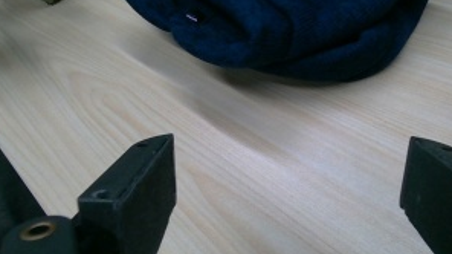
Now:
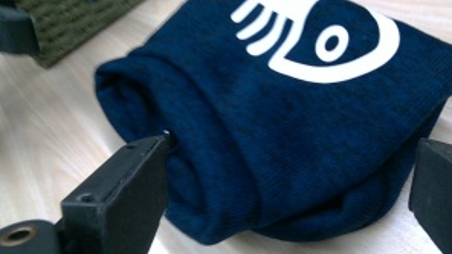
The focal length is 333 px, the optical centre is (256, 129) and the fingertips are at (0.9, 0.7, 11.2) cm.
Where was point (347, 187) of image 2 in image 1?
[363, 23]
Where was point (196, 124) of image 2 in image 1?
out of view
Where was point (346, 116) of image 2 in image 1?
out of view
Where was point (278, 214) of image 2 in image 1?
[307, 42]
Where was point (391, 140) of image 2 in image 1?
out of view
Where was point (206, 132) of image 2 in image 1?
out of view
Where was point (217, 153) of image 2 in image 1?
out of view
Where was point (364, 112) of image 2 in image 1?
out of view
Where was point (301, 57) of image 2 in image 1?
out of view
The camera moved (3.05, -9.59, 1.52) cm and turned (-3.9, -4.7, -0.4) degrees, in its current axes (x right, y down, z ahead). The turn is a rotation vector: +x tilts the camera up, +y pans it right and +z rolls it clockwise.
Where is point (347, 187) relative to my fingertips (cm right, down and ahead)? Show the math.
Same point in image 1: (363, 23)
Lens distortion: small
With the camera's turn undone = (363, 23) rotated by (3.9, 4.7, 0.4) degrees = (398, -5)
Parallax in y = -5 − 187 = -192 px
Pixels from centre = -5 − 129 = -134 px
Depth = (focal length × move down − pixels from centre × move ahead) / parallax = (333 × (-9.59) − (-134) × 1.52) / (-192) = (-3193.47 − (-203.68)) / (-192) = -2989.79 / (-192) = 15.6 cm
Right of the camera = (x − centre x) × depth / focal length = (347 − 256) × 15.6 / 333 = 4.3 cm
Down from the camera = (y − centre y) × depth / focal length = (187 − 129) × 15.6 / 333 = 2.7 cm
Offset = (right, down, depth) − fingertips = (4.3, 2.7, 15.6) − (0.9, 0.7, 11.2) = (3.4, 2.0, 4.4) cm
Would closing now pinch that exact spot? no
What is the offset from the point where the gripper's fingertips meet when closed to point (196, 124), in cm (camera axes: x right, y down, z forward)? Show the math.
Same point in image 1: out of view, so can't triangulate
Depth ≈ 17.4 cm
Right of the camera = (x − centre x) × depth / focal length = (196 − 256) × 17.4 / 333 = -3.1 cm
Down from the camera = (y − centre y) × depth / focal length = (124 − 129) × 17.4 / 333 = -0.3 cm
Offset = (right, down, depth) − fingertips = (-3.1, -0.3, 17.4) − (0.9, 0.7, 11.2) = (-4.0, -1.0, 6.2) cm
Would closing now pinch that exact spot? no
